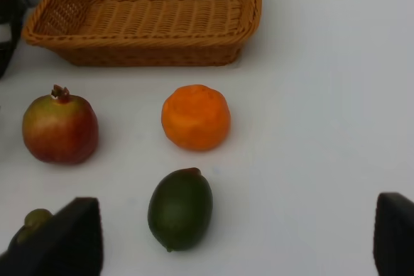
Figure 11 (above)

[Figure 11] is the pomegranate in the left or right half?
left
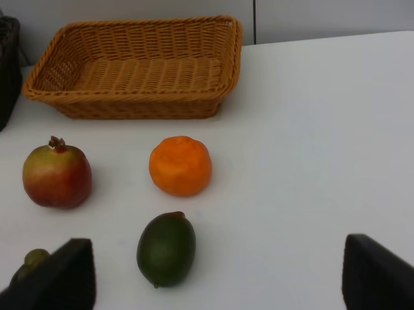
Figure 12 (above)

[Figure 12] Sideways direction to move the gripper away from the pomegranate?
right
